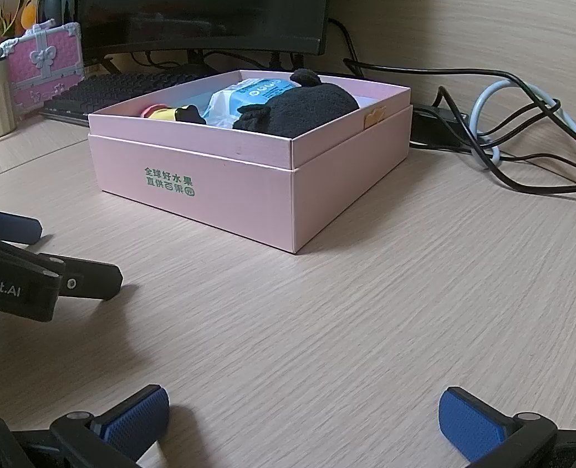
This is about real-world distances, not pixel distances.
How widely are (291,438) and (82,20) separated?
940mm

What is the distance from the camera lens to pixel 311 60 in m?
0.523

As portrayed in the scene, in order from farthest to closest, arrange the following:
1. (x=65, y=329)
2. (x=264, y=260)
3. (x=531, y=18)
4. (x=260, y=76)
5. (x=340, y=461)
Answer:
1. (x=260, y=76)
2. (x=531, y=18)
3. (x=264, y=260)
4. (x=65, y=329)
5. (x=340, y=461)

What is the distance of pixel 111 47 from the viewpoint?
0.685 meters

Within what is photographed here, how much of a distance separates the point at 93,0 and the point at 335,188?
0.763 m

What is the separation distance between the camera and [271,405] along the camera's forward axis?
147mm

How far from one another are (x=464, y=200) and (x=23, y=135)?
0.616m

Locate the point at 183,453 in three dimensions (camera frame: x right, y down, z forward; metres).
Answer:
(-0.038, 0.077, 0.128)

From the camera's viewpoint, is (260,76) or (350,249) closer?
(350,249)

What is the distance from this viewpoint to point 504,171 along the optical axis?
1.157 feet

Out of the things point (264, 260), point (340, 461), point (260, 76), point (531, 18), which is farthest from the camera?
point (260, 76)

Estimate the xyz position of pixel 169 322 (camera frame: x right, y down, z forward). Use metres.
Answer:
(-0.057, 0.041, 0.187)

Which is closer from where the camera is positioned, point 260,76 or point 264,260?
point 264,260

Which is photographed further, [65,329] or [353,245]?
[353,245]

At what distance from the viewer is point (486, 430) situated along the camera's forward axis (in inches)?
3.64

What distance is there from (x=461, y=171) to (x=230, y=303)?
0.253 meters

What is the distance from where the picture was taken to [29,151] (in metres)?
0.456

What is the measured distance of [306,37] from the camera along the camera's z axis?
0.386 metres

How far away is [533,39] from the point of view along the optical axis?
1.067 ft

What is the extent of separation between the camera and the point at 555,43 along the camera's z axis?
309mm

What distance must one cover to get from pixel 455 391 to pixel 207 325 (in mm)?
114

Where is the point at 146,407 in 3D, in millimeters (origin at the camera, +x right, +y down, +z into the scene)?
(-40, 48, 103)

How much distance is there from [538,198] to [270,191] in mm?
237
